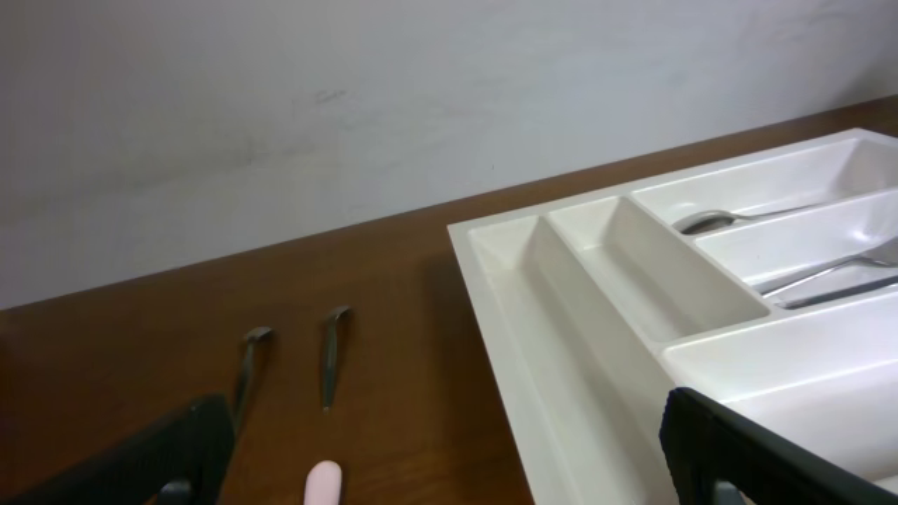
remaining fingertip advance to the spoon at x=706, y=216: 14 inches
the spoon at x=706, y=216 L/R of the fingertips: Right
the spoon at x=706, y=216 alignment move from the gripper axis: 10 inches right, 4 inches down
